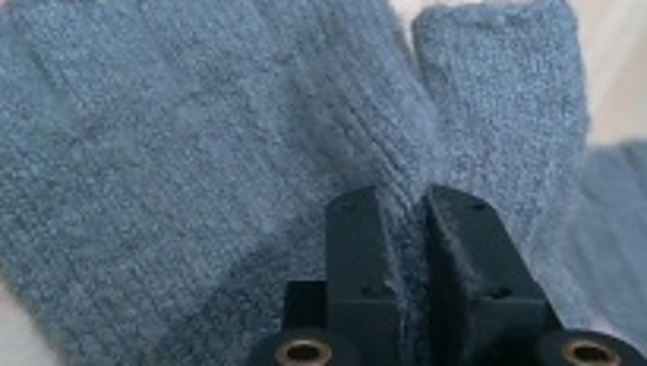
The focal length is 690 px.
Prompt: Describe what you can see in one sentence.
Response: My black gripper jaws are at a grey-blue knitted item that looks like a glove, lying on a pale surface, with more similar-coloured fabric at the right edge.

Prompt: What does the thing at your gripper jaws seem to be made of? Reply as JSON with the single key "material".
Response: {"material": "knitted yarn"}

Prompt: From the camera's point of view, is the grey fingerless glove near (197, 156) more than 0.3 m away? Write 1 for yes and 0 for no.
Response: 0

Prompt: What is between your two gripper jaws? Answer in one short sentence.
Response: Part of a grey-blue knitted item that looks like a glove is between my gripper jaws.

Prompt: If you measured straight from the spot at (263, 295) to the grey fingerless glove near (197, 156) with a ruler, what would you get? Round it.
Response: 0.03 m

